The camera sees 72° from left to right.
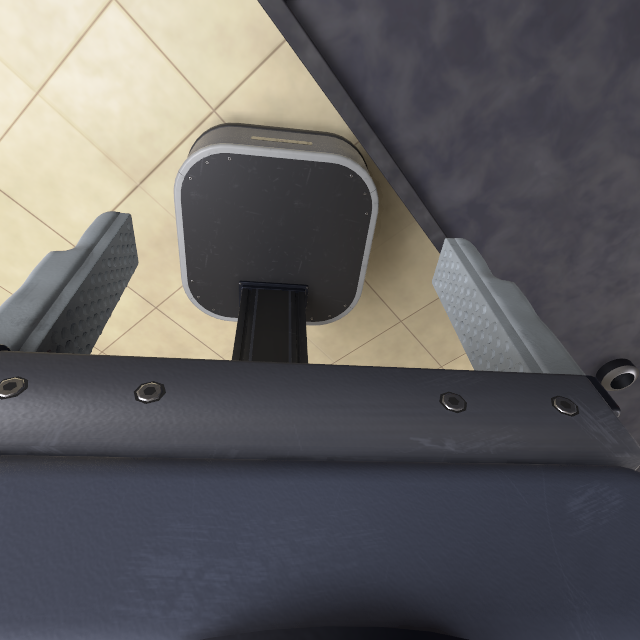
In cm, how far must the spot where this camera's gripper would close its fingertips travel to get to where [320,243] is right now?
93.9

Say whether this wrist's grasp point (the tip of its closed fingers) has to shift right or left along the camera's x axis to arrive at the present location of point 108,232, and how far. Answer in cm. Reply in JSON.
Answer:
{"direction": "left", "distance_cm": 5.6}

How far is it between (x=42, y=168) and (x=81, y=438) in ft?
4.580

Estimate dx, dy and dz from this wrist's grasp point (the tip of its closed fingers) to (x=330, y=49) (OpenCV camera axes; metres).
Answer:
(0.020, -0.227, 0.248)

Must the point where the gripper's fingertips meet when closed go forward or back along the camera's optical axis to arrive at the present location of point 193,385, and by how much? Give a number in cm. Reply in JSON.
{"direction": "back", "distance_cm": 9.0}

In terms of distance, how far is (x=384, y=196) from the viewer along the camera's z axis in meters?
1.284

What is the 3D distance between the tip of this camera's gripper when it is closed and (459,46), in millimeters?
372

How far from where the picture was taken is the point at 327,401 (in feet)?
0.237

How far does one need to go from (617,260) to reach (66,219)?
1.343m

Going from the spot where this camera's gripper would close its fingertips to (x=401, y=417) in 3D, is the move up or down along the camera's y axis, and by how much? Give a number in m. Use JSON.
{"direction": "down", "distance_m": 0.042}

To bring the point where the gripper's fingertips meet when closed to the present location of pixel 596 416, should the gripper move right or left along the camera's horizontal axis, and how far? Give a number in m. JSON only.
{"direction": "right", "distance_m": 0.058}

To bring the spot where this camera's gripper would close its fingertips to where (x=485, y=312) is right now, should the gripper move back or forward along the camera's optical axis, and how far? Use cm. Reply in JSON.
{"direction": "back", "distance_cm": 3.3}

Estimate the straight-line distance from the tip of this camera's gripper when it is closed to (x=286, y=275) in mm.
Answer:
981

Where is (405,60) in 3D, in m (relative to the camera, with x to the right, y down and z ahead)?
(0.082, -0.248, 0.419)

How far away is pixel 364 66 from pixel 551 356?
40.0cm

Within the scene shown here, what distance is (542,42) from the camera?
1.365 ft

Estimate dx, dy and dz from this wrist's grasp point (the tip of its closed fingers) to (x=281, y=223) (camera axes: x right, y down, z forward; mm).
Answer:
(-82, -205, 886)

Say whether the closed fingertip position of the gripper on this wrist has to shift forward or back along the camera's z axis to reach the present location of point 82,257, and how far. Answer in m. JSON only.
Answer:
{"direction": "back", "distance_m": 0.040}

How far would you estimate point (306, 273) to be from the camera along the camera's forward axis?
44.71 inches

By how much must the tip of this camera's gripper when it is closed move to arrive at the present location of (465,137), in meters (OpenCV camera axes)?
(0.165, -0.168, 0.304)
